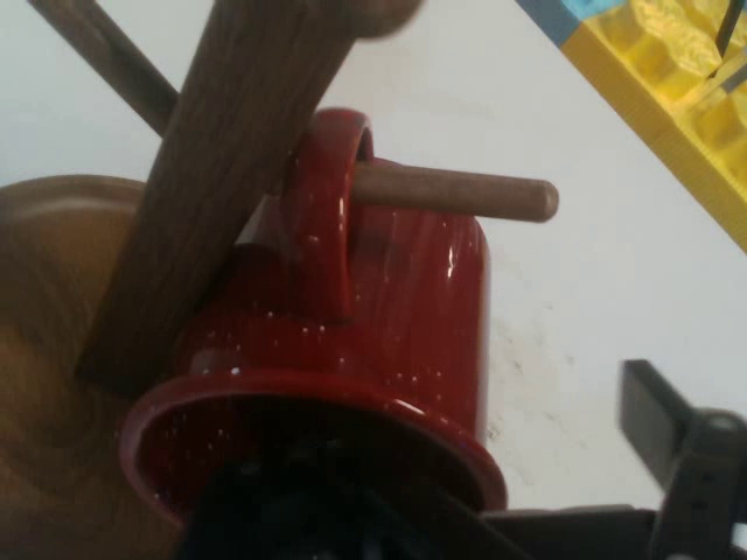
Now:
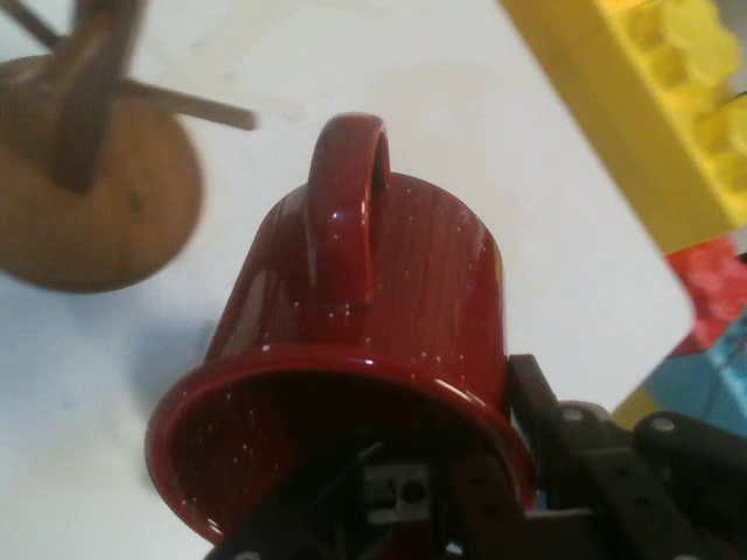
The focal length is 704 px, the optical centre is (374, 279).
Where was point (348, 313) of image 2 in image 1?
moved
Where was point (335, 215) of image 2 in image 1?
moved
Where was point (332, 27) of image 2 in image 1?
[403, 123]
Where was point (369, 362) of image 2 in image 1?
moved
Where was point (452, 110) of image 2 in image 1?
[569, 217]
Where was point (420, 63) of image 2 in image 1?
[517, 162]
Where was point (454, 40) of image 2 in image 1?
[546, 133]
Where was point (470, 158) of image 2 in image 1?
[608, 277]
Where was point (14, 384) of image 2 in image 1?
out of view
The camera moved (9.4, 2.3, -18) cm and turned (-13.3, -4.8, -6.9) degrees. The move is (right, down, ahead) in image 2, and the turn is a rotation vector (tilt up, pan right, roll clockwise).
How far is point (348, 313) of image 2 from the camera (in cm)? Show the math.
Same point in image 1: it moved, so can't triangulate
Depth by eye ≈ 14.7 cm
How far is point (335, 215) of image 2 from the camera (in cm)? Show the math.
Same point in image 1: it moved, so can't triangulate
Depth by eye ≈ 13.7 cm
